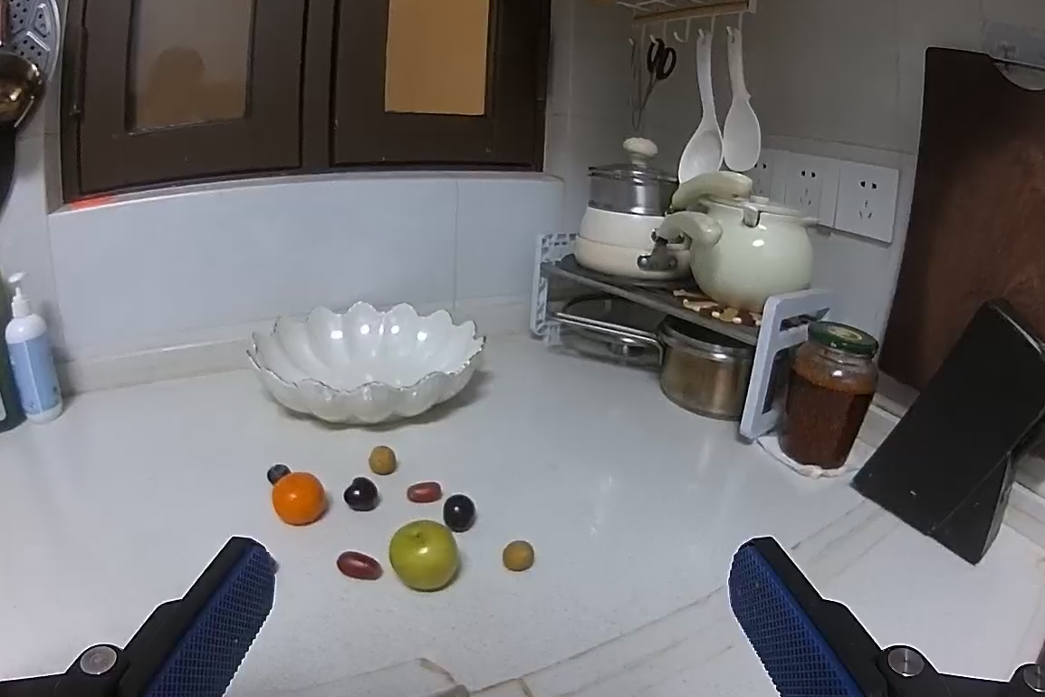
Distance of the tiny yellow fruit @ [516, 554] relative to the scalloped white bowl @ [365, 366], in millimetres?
410 mm
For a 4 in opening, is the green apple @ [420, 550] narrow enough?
Yes
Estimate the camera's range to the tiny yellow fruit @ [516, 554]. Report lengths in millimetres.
395 mm
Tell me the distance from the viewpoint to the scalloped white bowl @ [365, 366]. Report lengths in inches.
28.7 in
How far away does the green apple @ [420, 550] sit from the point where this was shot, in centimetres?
35.9 cm
